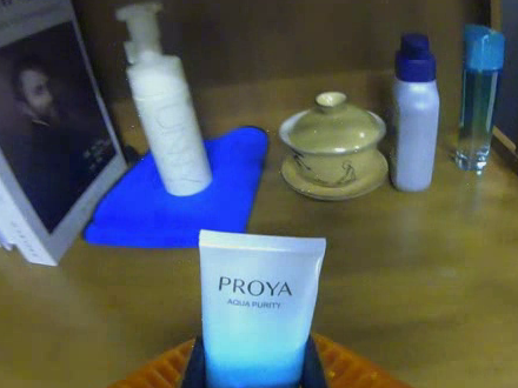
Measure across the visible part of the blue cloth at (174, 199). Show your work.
Real size ≈ 15.7 cm
Edges: (90, 223), (261, 175)
Apparent size = √((261 - 90)² + (223 - 175)²) = 178 px
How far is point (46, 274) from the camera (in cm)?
28.5
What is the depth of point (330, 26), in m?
0.339
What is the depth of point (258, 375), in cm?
11.0
